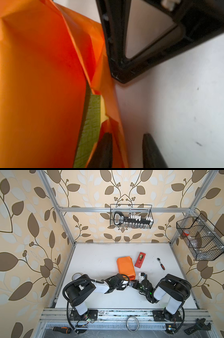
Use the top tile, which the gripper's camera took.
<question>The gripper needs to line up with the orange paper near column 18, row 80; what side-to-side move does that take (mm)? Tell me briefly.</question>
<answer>Something like 49 millimetres to the left.</answer>
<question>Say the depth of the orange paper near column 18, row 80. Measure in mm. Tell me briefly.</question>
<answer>About 61 millimetres from the camera.</answer>
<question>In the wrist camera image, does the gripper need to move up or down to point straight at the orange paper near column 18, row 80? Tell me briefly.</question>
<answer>That's a move up.</answer>
